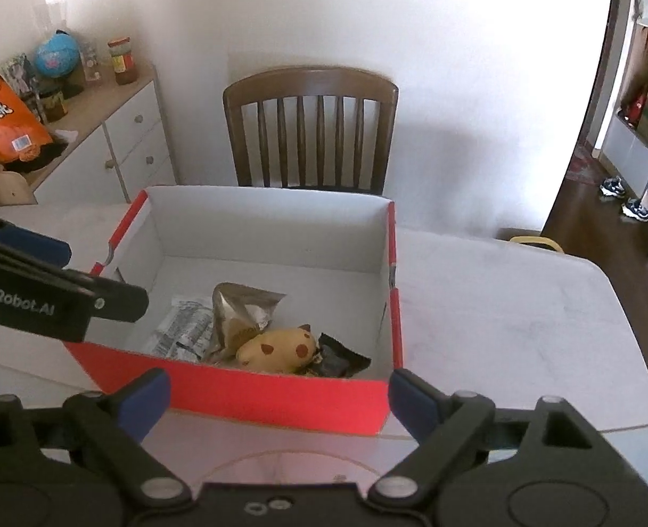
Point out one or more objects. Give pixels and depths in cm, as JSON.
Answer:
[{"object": "brown wooden slat-back chair", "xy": [311, 130], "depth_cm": 106.3}]

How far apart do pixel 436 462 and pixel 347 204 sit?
0.35 meters

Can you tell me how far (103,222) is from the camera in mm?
533

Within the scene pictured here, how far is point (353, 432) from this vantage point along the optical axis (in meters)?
0.33

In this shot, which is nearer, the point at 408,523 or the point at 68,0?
the point at 408,523

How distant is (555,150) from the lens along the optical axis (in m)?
1.05

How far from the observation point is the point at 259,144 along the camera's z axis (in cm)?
105.1

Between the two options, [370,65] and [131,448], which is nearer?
[131,448]

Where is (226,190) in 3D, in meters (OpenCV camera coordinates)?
(-0.102, -0.078, 0.406)

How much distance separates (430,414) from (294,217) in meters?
0.34

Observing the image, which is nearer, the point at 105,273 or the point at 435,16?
the point at 105,273

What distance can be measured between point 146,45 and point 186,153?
0.38 meters

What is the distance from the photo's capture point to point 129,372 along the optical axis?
11.28 inches

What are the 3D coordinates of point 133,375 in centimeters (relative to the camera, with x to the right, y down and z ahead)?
(-15.4, 9.1, 28.7)

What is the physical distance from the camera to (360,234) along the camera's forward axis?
0.43 metres

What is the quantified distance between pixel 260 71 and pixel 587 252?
1.73 metres

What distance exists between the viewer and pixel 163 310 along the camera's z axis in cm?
42.1

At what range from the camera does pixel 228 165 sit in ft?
3.99
